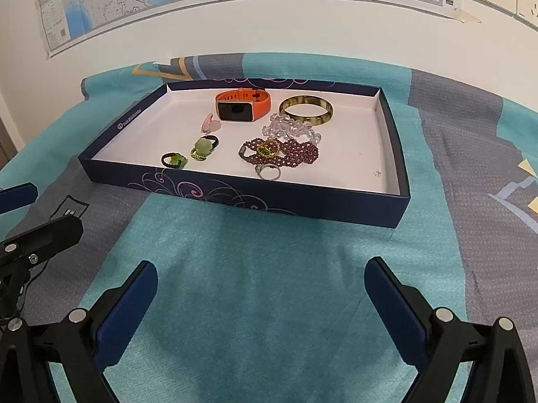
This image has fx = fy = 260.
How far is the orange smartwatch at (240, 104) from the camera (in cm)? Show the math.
Actual span ≈ 6.1 cm
Opposite edges: (216, 104), (270, 104)
Span in the image = 270 - 216 = 54 px
Distance from the camera = focal length * actual span / span in the image = 260 * 6.1 / 54 = 29.4 cm
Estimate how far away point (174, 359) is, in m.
0.113
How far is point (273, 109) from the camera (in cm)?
29.4
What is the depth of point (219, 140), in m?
0.258
